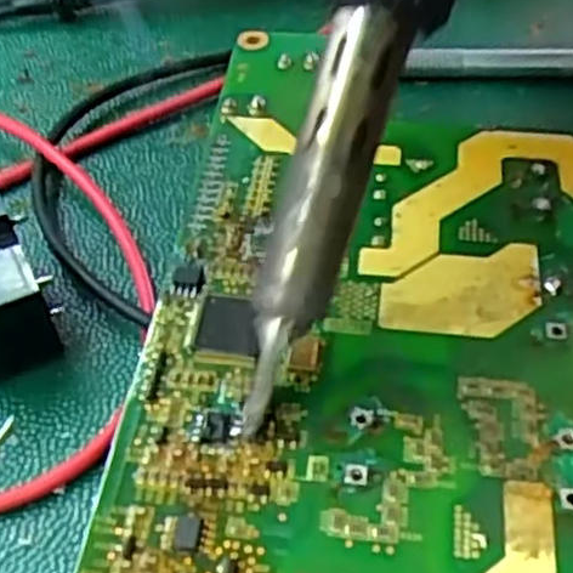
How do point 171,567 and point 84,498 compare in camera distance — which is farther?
point 84,498

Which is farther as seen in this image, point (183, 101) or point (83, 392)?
point (183, 101)

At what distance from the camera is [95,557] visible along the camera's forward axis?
113mm

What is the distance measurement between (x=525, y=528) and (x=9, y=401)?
0.108 m

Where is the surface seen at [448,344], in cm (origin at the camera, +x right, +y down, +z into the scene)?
(2.7, 1.0, 13.6)

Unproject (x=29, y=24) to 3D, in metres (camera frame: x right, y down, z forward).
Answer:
(-0.082, -0.084, 0.266)

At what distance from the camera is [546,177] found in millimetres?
162

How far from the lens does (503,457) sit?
122 mm

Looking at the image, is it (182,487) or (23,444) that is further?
(23,444)

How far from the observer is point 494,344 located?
0.136 meters

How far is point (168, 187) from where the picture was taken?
8.42 inches

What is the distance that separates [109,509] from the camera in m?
0.118

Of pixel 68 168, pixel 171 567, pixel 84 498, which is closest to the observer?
pixel 171 567

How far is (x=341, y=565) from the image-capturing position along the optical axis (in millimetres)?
111

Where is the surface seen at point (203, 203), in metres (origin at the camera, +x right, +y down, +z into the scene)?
(-0.016, -0.016, 0.161)

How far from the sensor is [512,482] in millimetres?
119

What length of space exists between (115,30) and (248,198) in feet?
0.424

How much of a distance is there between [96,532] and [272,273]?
0.045 metres

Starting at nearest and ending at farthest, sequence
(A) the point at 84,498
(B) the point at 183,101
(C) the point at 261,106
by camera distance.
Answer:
(A) the point at 84,498 < (C) the point at 261,106 < (B) the point at 183,101

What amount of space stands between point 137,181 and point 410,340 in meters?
0.105

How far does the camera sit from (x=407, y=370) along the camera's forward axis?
5.23 inches

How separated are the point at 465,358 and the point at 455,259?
0.070ft

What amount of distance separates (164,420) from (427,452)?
0.041 metres
